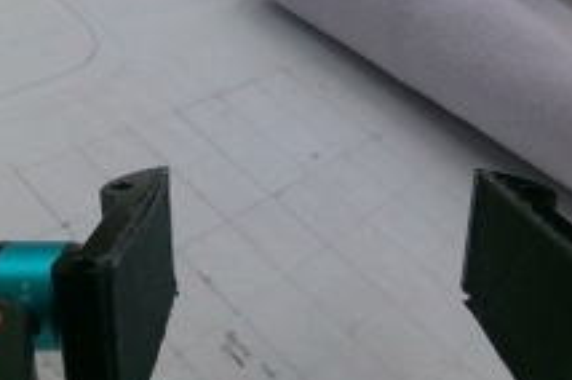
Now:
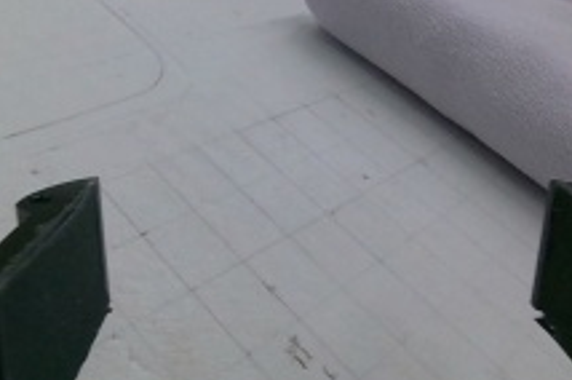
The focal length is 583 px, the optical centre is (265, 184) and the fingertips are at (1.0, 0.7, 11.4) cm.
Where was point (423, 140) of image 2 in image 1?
[379, 115]
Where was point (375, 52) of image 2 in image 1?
[326, 20]
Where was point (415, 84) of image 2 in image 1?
[369, 53]
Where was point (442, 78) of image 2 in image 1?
[396, 39]
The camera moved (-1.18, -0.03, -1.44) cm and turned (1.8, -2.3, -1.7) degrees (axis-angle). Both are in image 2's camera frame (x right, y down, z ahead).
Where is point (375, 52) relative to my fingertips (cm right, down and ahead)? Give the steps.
Same point in image 1: (326, 20)
Lens distortion: small
Corrected for the turn = (326, 20) rotated by (-1.8, 2.3, 1.7) degrees = (354, 41)
Parallax in x = 354 − 375 = -21 px
Pixels from centre = 354 − 265 = 89 px
Depth = (focal length × move right − pixels from centre × move ahead) ÷ parallax = (583 × (-1.18) − 89 × (-1.44)) ÷ (-21) = (-687.94 − (-128.16)) ÷ (-21) = -559.78 ÷ (-21) = 26.7 cm
Right of the camera = (x − centre x) × depth ÷ focal length = (375 − 265) × 26.7 ÷ 583 = 5.0 cm
Down from the camera = (y − centre y) × depth ÷ focal length = (52 − 184) × 26.7 ÷ 583 = -6.0 cm
From the fingertips = (right, down, depth) − fingertips = (5.0, -6.0, 26.7) − (1.0, 0.7, 11.4) = (4.0, -6.7, 15.3) cm
Would closing now pinch that exact spot? no
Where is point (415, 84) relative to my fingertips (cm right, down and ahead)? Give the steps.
Same point in image 1: (369, 53)
Lens distortion: small
Corrected for the turn = (369, 53) rotated by (-1.8, 2.3, 1.7) degrees = (396, 75)
Parallax in x = 396 − 415 = -19 px
Pixels from centre = 396 − 265 = 131 px
Depth = (focal length × move right − pixels from centre × move ahead) ÷ parallax = (583 × (-1.18) − 131 × (-1.44)) ÷ (-19) = (-687.94 − (-188.64)) ÷ (-19) = -499.3 ÷ (-19) = 26.3 cm
Right of the camera = (x − centre x) × depth ÷ focal length = (415 − 265) × 26.3 ÷ 583 = 6.8 cm
Down from the camera = (y − centre y) × depth ÷ focal length = (84 − 184) × 26.3 ÷ 583 = -4.5 cm
From the fingertips = (right, down, depth) − fingertips = (6.8, -4.5, 26.3) − (1.0, 0.7, 11.4) = (5.8, -5.2, 14.9) cm
Would closing now pinch that exact spot? no
